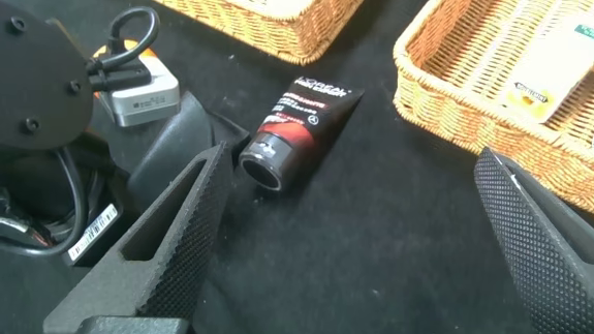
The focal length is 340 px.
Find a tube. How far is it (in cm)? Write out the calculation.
Position in the image: (302, 126)
Opposite edges: (272, 110), (325, 148)
Span in pixels = sqrt((325 - 272)**2 + (148 - 110)**2) = 65 px
Physical span ~ 6.0 cm
Distance from the camera = focal length * physical span / span in pixels = 340 * 6.0 / 65 = 31.4 cm
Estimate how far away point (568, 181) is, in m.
0.24
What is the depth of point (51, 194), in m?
0.20
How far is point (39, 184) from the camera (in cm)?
19.5
